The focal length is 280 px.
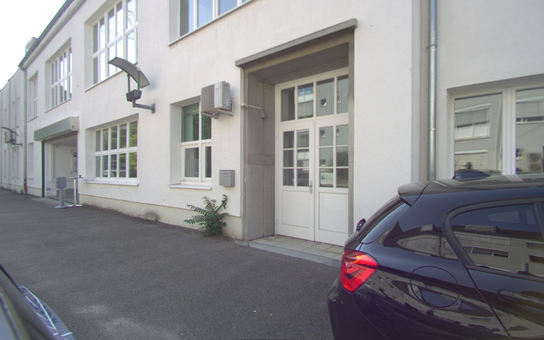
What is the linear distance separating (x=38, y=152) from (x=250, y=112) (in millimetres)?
17485

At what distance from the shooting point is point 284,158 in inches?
240

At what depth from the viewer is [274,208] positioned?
20.0 feet

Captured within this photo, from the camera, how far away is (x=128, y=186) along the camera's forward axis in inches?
355

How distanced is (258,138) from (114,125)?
742 cm

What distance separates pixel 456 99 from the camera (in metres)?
4.17

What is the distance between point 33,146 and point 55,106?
413cm

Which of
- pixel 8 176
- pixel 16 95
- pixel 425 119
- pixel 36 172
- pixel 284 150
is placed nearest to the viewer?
pixel 425 119

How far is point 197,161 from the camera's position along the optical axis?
798cm

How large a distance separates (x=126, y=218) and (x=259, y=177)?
5.18 m

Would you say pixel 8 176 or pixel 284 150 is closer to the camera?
pixel 284 150

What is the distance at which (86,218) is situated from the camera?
8.77 metres

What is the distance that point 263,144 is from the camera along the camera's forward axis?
5935 millimetres

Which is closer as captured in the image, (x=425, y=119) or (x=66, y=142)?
(x=425, y=119)

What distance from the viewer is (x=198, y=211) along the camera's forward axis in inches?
261

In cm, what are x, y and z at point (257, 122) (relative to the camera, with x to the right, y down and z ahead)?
(-20, -94, 583)

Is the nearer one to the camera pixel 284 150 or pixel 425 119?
pixel 425 119

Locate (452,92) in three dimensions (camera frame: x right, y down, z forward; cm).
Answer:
(268, -108, 409)

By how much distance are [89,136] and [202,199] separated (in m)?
8.24

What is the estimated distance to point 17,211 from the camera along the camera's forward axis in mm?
10197

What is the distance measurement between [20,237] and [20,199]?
13232 millimetres

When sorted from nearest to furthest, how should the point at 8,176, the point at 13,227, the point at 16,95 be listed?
the point at 13,227 → the point at 16,95 → the point at 8,176

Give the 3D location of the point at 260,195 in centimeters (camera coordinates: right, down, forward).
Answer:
(-16, 53, 587)
